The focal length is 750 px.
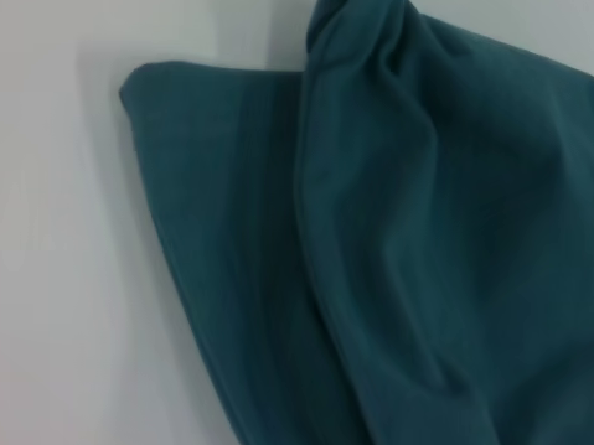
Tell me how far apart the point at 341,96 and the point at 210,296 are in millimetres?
77

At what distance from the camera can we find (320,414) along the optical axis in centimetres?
20.4

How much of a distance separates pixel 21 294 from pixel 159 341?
1.40 inches

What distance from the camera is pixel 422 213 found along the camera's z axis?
0.23 meters

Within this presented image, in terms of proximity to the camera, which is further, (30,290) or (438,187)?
(438,187)

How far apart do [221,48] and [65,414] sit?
0.387ft

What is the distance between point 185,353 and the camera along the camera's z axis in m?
0.20

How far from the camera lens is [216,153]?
0.717 ft

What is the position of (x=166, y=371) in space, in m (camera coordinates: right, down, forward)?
(-0.033, 0.038, 0.194)

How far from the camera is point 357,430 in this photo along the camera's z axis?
206mm

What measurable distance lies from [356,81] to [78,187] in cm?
9.4

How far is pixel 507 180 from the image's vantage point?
25.7 centimetres

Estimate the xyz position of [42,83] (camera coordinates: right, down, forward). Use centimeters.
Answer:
(-6.7, -3.7, 20.3)

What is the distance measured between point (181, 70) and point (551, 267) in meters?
0.14

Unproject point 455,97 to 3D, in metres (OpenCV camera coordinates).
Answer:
(0.053, -0.042, 0.252)

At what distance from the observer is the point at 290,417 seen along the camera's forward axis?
0.20 metres

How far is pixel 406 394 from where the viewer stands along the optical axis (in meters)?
0.21

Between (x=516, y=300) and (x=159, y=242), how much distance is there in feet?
0.38

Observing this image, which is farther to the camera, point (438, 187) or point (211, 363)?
point (438, 187)

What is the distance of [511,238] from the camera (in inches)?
9.87
